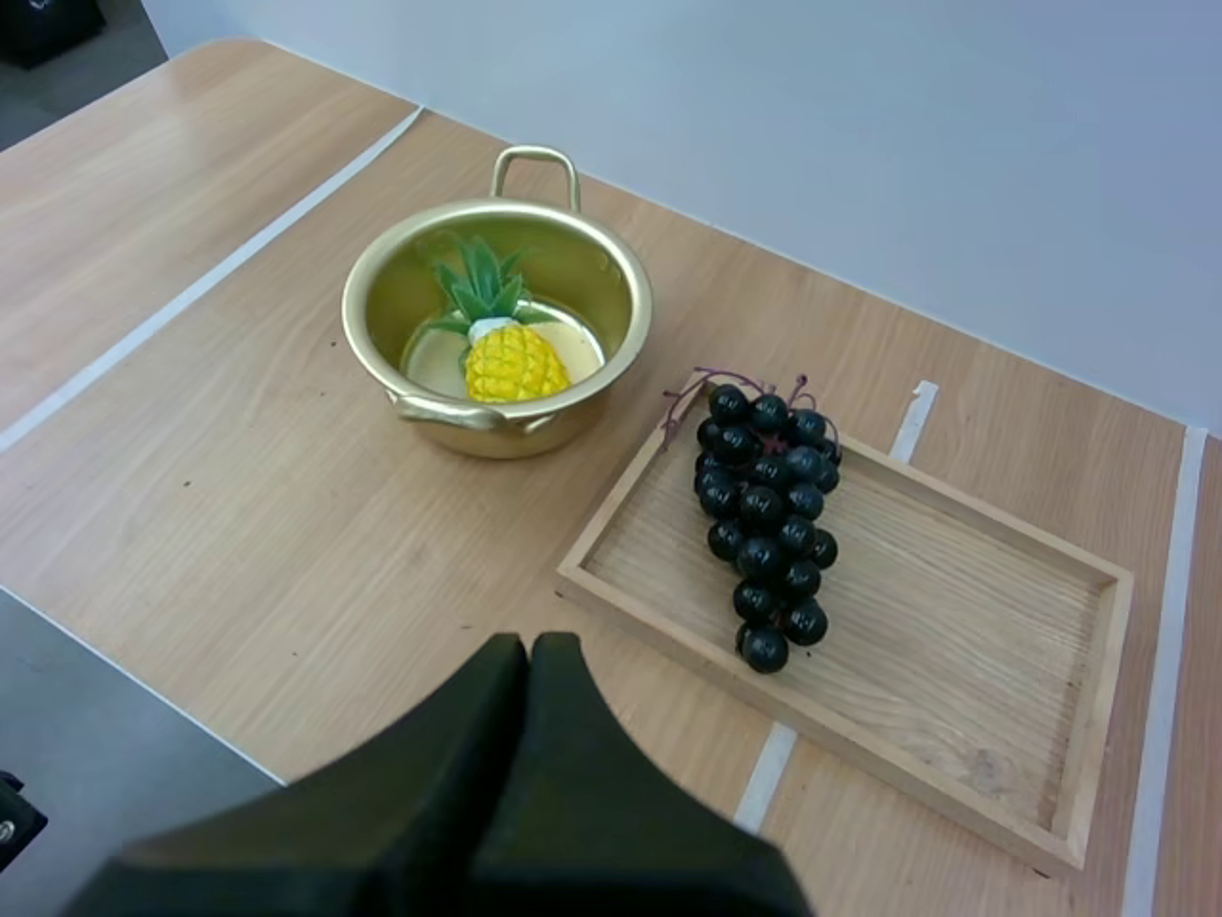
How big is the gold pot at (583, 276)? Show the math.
Real size ~ 15.9 cm
Opposite edges: (430, 210), (580, 429)
Size in pixels = sqrt((580 - 430)**2 + (429 - 210)**2) = 265 px
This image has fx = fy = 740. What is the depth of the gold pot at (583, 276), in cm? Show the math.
Distance from the camera = focal length * real size / size in pixels = 740 * 15.9 / 265 = 44.4 cm
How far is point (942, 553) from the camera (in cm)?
40.1
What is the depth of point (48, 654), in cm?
108.0
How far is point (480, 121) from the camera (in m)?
0.589
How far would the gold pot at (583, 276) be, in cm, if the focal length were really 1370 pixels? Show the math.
Distance from the camera = focal length * real size / size in pixels = 1370 * 15.9 / 265 = 82.2 cm
